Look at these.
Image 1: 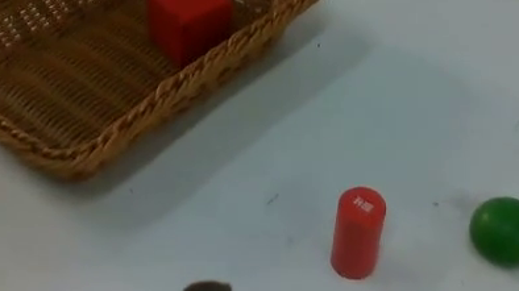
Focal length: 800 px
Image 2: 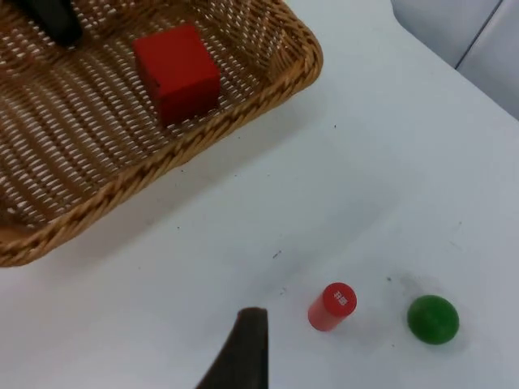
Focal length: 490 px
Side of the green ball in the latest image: right.
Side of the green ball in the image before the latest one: right.
